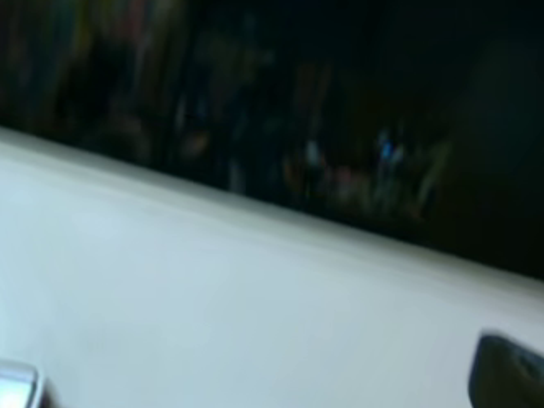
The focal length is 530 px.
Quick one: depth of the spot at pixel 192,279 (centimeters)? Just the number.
70.5
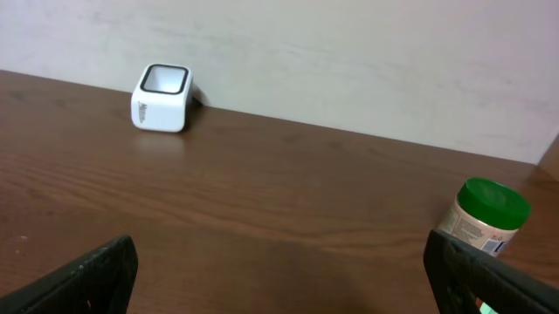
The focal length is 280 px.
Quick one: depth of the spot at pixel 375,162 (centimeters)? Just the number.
51.6
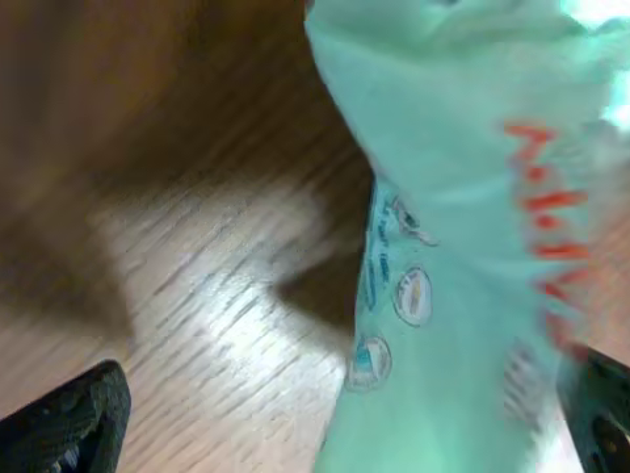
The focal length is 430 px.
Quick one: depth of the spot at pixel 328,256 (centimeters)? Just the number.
10.8
